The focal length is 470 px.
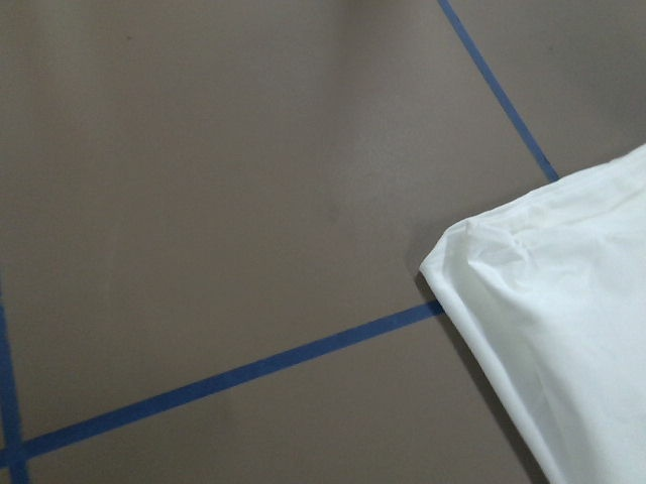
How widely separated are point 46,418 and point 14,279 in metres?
0.091

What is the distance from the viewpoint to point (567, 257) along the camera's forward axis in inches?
13.16

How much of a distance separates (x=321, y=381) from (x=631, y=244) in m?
0.250

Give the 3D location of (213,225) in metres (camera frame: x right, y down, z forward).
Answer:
(-0.076, -0.013, 0.324)

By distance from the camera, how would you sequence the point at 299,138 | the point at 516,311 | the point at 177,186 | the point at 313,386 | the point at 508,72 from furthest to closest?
1. the point at 508,72
2. the point at 299,138
3. the point at 177,186
4. the point at 516,311
5. the point at 313,386

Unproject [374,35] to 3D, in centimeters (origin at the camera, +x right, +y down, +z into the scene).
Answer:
(4.5, -18.2, 40.7)

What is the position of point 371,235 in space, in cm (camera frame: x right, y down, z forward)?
(3.4, -0.7, 33.2)

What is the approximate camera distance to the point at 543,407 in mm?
290

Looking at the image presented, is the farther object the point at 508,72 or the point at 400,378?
the point at 508,72

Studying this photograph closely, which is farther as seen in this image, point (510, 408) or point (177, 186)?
point (177, 186)

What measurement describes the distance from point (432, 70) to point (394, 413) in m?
0.280

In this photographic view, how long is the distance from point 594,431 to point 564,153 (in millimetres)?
210

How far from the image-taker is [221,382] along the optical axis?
0.284 m

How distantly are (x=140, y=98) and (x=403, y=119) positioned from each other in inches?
8.05

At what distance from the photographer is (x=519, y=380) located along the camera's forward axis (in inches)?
11.62

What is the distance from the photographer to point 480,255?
32.5 cm

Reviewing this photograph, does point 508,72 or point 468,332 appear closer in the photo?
point 468,332

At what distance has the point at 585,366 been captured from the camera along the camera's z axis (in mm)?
304

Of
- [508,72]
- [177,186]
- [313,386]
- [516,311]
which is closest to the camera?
[313,386]

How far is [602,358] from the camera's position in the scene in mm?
308

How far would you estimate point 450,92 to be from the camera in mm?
390

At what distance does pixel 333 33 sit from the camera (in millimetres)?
404
